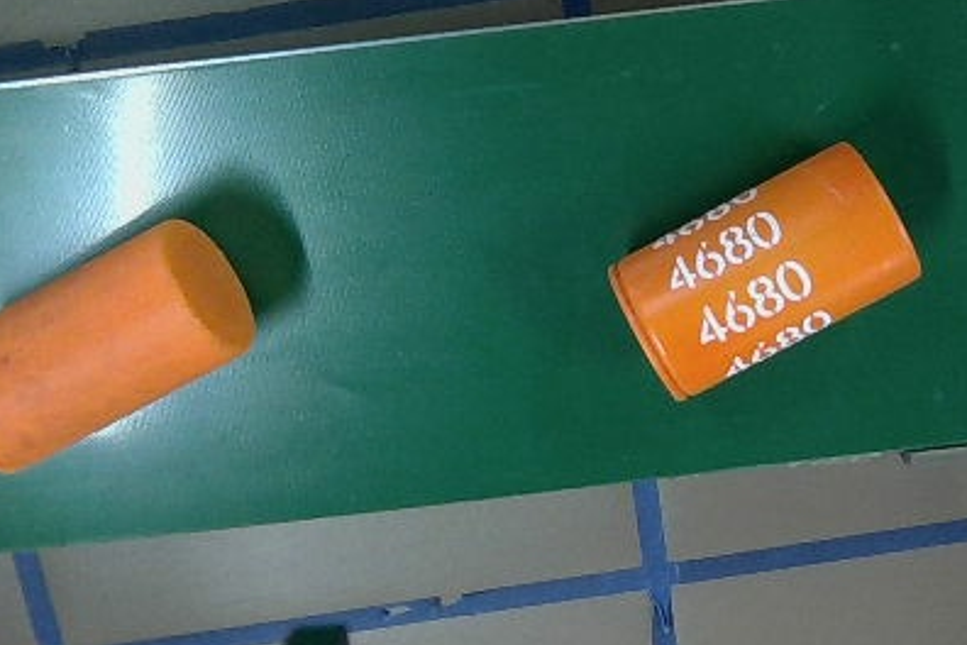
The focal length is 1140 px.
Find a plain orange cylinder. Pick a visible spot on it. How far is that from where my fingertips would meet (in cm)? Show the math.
Where the fingertips would meet: at (689, 643), depth ~ 16.0 cm
Plain orange cylinder: at (152, 313), depth ~ 33.1 cm
Forward = object depth - fingertip depth = 33.1 - 16.0 = 17.1 cm
Right of the fingertips ~ -14.4 cm
Down from the fingertips ~ -3.5 cm
Straight-line distance = sqrt(forward**2 + right**2 + down**2) = sqrt(17.1**2 + (-14.4)**2 + (-3.5)**2) = 22.6 cm
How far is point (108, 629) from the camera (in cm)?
45.7
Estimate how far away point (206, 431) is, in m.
0.367
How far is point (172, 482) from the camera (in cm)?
37.1
